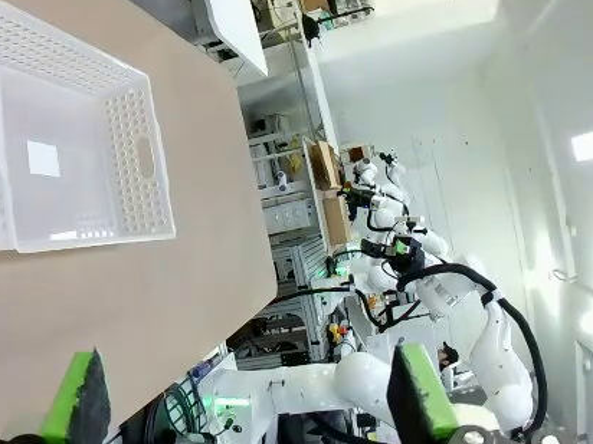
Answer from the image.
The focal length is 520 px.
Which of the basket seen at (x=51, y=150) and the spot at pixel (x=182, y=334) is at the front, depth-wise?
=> basket seen at (x=51, y=150)
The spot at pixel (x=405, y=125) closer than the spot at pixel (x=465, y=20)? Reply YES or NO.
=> NO
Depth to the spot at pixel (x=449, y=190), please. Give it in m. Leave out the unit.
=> 4.73
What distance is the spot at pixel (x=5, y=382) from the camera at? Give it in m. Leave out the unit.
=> 0.38
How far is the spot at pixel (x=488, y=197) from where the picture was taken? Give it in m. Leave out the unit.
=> 4.63
